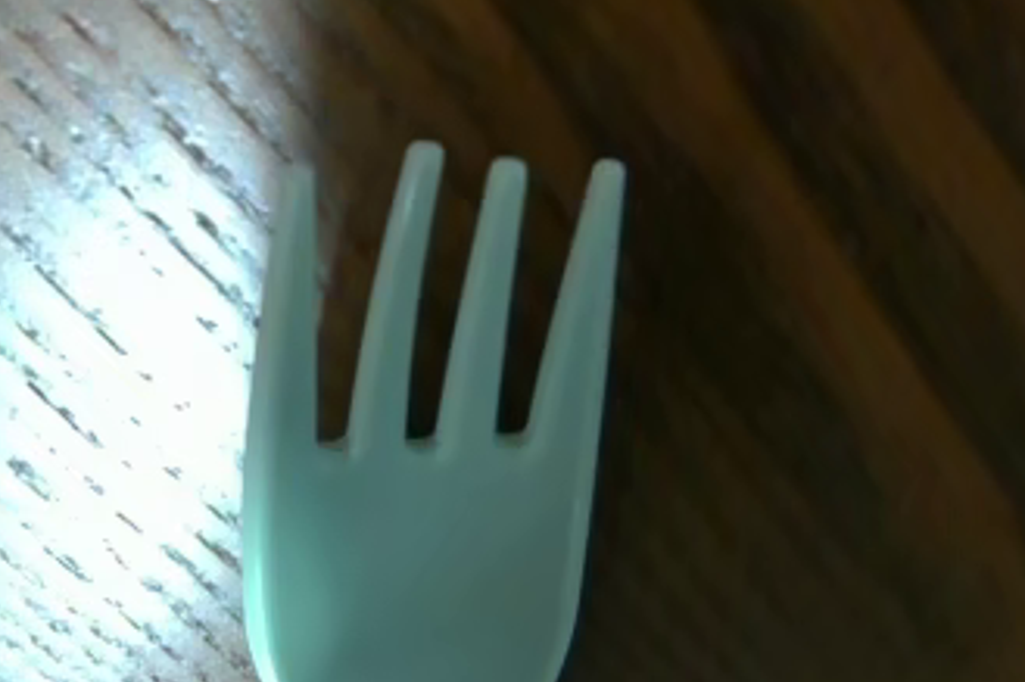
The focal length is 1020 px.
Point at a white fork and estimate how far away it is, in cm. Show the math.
Location: (415, 537)
Edges: (248, 563), (573, 600)
Span in pixels = √((573 - 248)² + (600 - 563)²) = 327 px
True span ≈ 2.4 cm
Depth = focal length × true span / span in pixels = 1020 × 2.4 / 327 = 7.5 cm
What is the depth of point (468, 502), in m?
0.07
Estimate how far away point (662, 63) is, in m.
0.06
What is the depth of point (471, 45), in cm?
6.2
